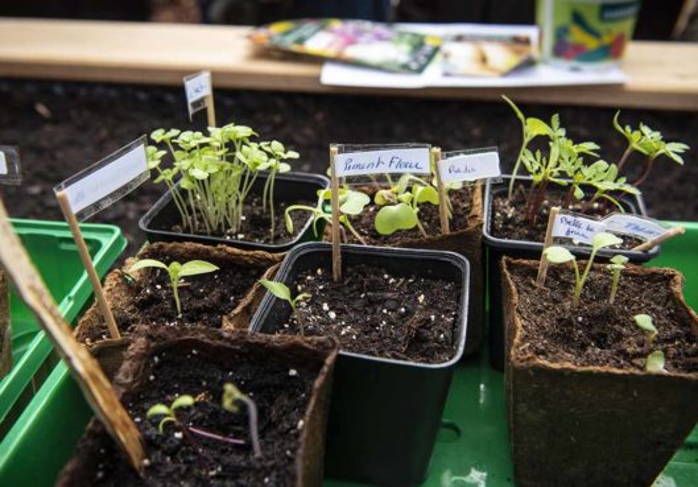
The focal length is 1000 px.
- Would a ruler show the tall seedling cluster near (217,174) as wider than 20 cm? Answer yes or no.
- No.
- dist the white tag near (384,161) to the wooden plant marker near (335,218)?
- 4 cm.
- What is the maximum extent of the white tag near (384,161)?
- 5 cm.
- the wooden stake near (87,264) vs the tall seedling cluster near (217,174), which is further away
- The tall seedling cluster.
